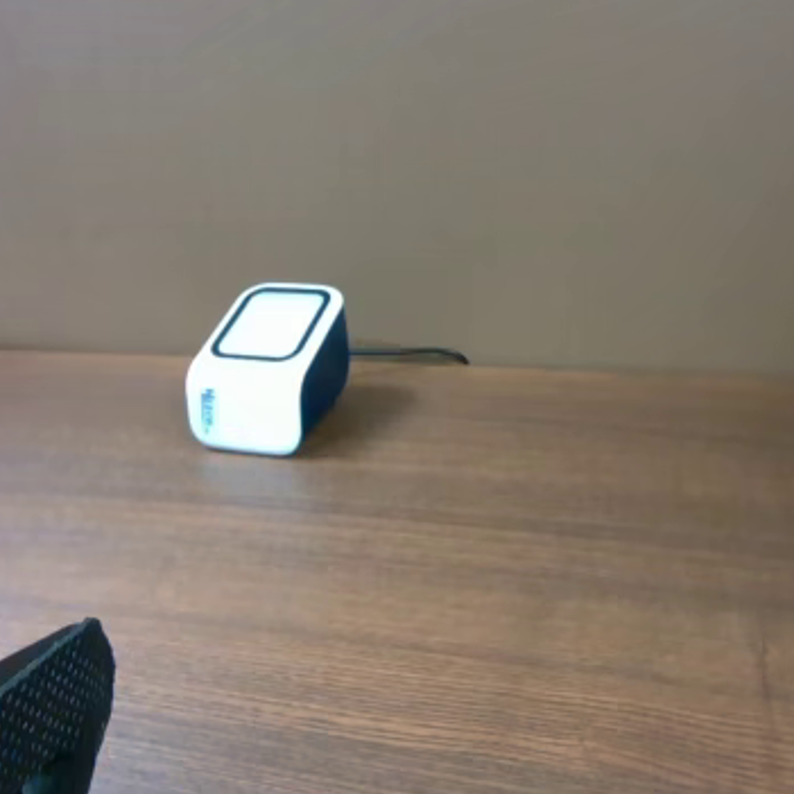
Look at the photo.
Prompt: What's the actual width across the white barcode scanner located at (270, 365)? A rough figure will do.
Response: 11 cm.

